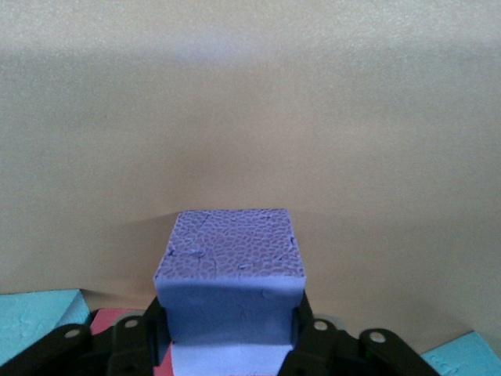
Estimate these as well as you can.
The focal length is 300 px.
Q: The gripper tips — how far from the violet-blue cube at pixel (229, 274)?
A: 5.0 cm from the fingertips.
